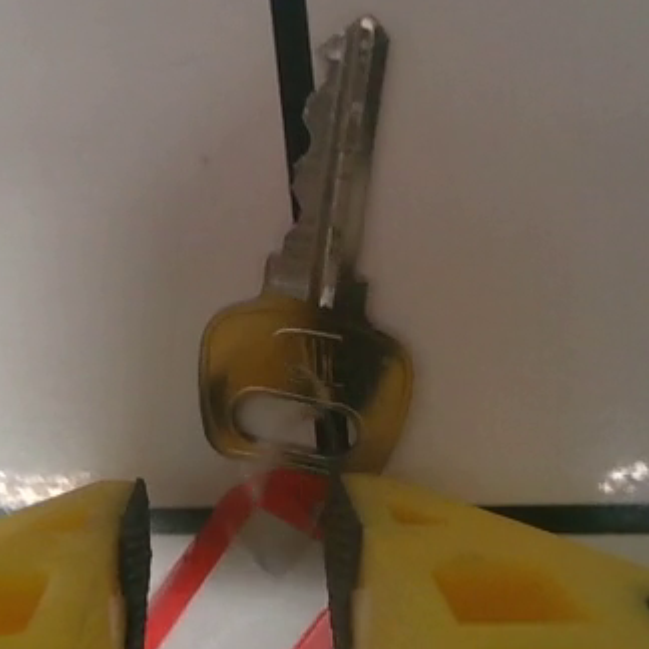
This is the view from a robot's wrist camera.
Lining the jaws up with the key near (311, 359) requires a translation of 9 millimeters to the right and 17 millimeters up.
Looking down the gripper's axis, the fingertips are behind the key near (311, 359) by 8 millimeters.
